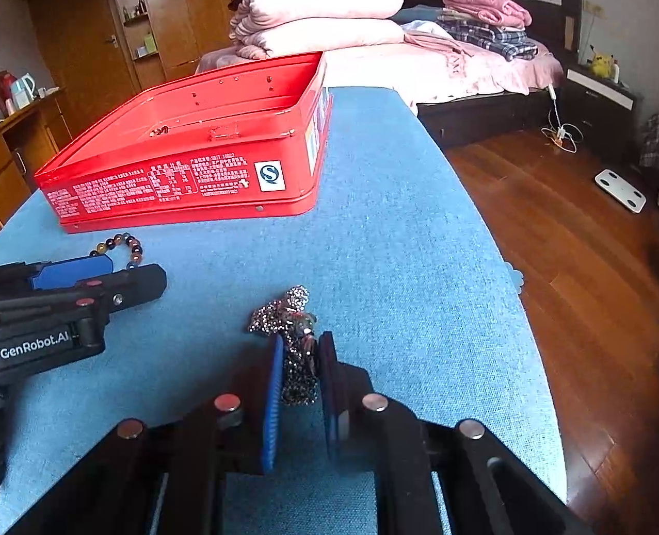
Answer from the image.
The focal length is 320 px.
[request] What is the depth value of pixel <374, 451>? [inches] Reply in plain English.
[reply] Relative to the camera, pixel <374, 451> sits at a depth of 2.5 inches.
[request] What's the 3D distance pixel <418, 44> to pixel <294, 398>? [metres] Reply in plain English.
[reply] Pixel <418, 44> and pixel <294, 398> sit about 1.463 metres from each other.
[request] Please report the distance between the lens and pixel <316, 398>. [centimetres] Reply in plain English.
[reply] The camera sees pixel <316, 398> at a depth of 11.6 centimetres.
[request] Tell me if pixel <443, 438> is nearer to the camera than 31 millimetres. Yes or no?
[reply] No.
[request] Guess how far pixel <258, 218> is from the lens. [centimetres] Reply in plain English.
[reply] The distance from the camera to pixel <258, 218> is 20.0 centimetres.
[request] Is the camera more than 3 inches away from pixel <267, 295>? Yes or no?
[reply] Yes.
